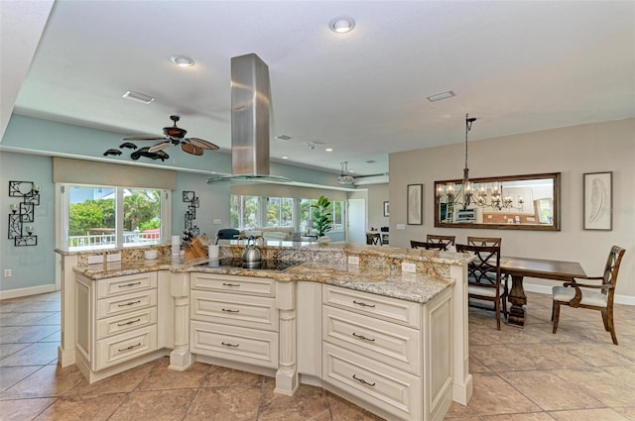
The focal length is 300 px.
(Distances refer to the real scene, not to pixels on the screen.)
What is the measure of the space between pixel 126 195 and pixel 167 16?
4.75 m

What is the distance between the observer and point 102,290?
7.77 ft

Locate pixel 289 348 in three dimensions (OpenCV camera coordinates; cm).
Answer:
(-22, 106, 227)

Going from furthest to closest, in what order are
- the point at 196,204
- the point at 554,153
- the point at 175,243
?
the point at 196,204
the point at 554,153
the point at 175,243

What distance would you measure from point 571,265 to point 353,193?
28.1 ft

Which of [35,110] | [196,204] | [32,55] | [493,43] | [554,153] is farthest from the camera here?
[196,204]

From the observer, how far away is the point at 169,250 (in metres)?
3.24

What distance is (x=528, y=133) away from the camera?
4.89m

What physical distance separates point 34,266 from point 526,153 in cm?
836

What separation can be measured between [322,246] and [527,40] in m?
2.38

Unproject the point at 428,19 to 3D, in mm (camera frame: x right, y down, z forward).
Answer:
(756, -1308, 2016)

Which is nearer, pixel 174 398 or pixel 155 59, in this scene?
pixel 174 398

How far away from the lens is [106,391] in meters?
2.25

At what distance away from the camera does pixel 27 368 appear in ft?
8.42

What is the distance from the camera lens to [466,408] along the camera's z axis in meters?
2.05

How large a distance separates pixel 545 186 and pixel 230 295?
5.11 meters

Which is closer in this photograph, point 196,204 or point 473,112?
point 473,112

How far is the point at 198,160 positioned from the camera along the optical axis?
20.1 ft

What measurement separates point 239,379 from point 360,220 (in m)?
9.55

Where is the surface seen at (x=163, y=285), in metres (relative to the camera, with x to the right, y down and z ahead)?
(-1.41, 0.69, 2.69)

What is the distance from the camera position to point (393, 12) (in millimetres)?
1948

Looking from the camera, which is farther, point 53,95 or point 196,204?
point 196,204

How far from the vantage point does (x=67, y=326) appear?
262 cm
